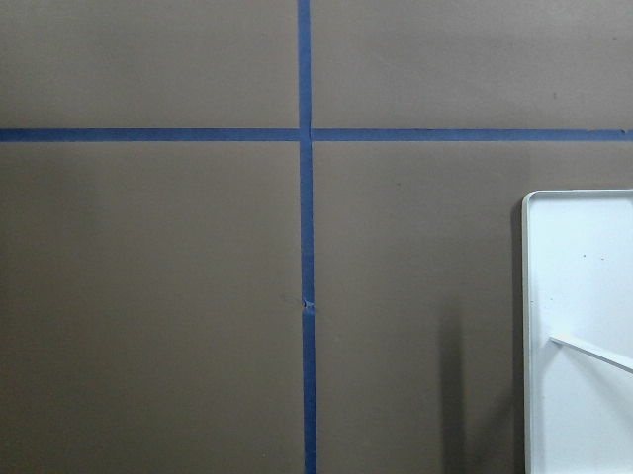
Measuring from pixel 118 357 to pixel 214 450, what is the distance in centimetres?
10.1

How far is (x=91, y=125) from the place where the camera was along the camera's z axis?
1.124 feet

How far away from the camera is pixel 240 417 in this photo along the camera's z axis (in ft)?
1.156

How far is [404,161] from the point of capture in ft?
1.193

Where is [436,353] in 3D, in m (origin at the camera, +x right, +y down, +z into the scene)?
(0.095, 0.090, 0.366)

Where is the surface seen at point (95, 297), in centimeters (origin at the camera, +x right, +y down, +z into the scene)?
(-16.5, 4.3, 34.3)

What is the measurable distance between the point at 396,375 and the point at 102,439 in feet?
0.747

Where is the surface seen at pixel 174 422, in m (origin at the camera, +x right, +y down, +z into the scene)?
(-0.108, 0.138, 0.348)

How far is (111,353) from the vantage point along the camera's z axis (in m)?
0.344

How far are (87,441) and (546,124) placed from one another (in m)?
0.435

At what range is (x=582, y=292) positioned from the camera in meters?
0.375

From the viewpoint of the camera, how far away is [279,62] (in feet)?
1.164

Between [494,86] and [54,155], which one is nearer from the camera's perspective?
[54,155]

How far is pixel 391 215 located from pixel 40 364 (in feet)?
0.941

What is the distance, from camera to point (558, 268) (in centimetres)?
37.3

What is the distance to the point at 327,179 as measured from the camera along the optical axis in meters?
0.358

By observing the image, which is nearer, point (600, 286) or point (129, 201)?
point (129, 201)

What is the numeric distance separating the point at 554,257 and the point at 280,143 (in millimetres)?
238

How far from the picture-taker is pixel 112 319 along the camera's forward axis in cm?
34.4

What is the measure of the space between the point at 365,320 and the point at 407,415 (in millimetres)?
83
